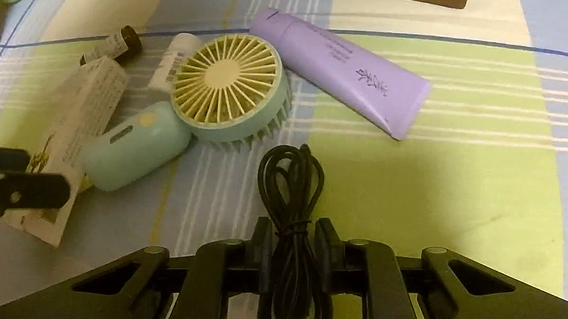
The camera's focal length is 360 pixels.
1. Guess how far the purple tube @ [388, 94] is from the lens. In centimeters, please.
About 19.2 cm.
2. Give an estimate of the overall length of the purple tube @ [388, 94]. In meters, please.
I'd put the purple tube @ [388, 94] at 0.110 m.
